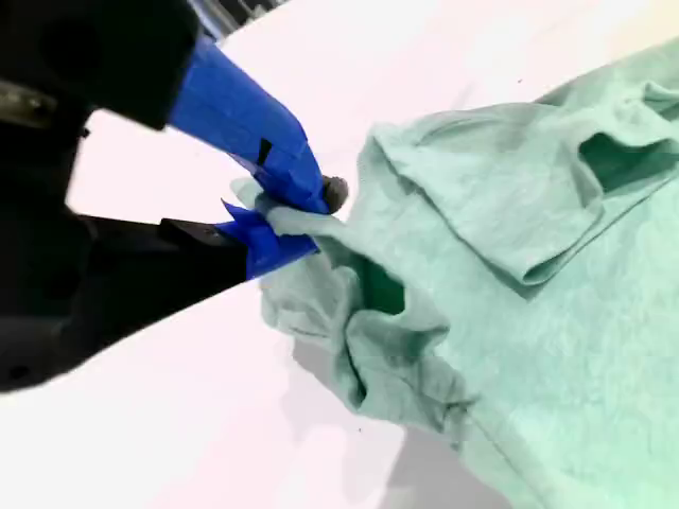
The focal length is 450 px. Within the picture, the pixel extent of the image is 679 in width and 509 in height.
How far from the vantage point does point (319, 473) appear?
159mm

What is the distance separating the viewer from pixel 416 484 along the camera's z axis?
138mm

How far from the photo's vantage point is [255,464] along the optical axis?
18.1 centimetres

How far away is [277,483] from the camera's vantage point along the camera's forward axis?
169mm

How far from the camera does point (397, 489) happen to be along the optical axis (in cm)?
14.0

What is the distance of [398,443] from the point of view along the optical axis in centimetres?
14.7

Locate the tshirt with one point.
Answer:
(508, 296)
